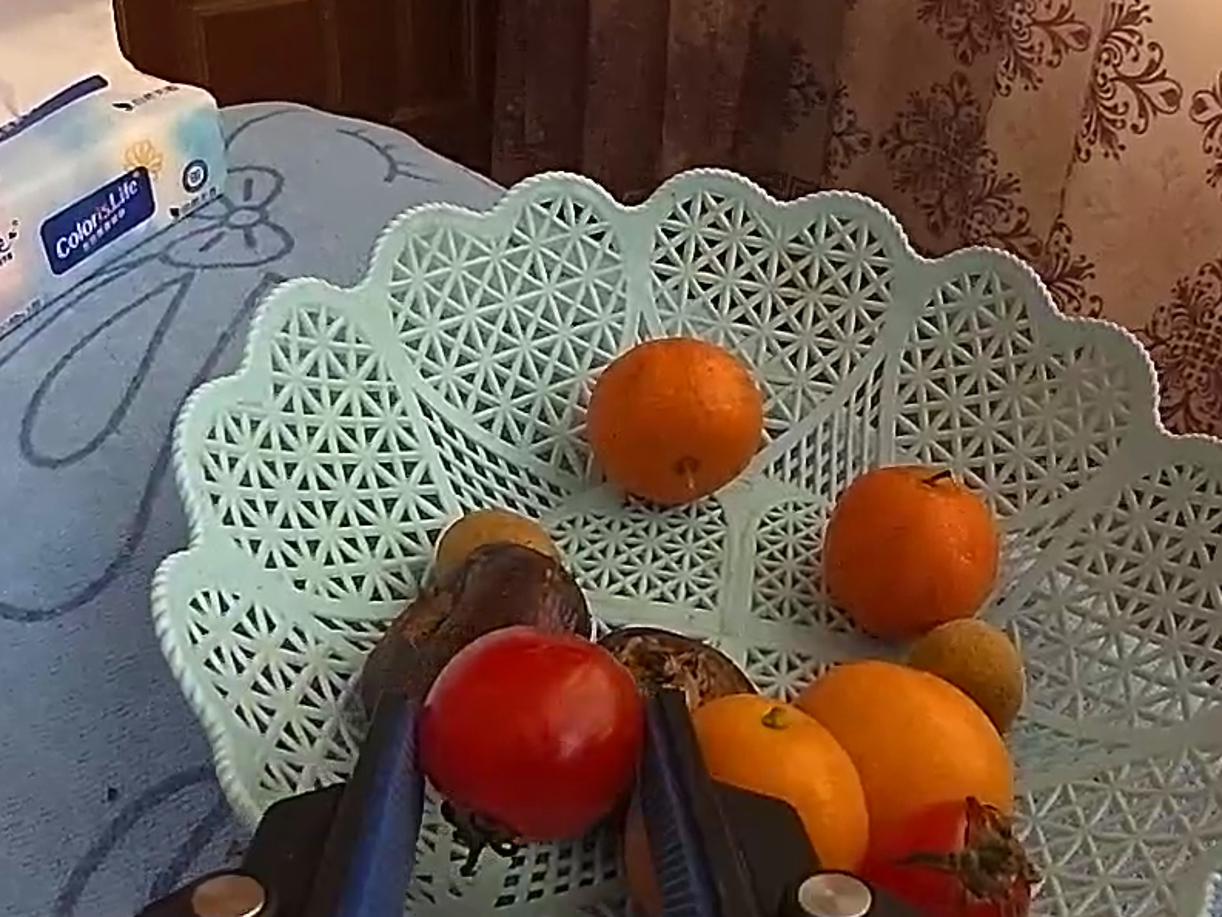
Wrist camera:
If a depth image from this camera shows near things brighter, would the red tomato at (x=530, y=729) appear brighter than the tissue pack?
Yes.
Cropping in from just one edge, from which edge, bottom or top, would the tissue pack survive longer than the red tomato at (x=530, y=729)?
Bottom.
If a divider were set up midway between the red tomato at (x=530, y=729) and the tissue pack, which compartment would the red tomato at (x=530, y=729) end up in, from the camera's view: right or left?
Right.
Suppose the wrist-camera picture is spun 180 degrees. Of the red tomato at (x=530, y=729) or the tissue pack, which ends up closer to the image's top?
The red tomato.
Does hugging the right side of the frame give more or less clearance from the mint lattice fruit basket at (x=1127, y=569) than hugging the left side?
Less.
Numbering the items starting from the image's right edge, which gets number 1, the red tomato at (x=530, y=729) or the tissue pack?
The red tomato.
